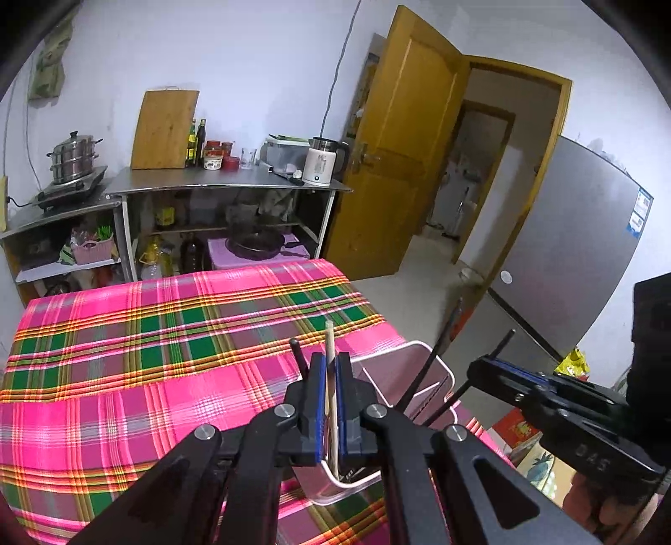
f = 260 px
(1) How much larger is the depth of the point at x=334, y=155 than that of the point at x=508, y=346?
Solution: 0.210 meters
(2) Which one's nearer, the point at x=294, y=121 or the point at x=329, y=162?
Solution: The point at x=329, y=162
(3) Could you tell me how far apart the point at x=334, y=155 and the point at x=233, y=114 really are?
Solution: 0.643 meters
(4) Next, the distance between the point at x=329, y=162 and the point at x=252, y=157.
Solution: 0.484 meters
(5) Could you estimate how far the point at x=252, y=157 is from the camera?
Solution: 1.270 meters
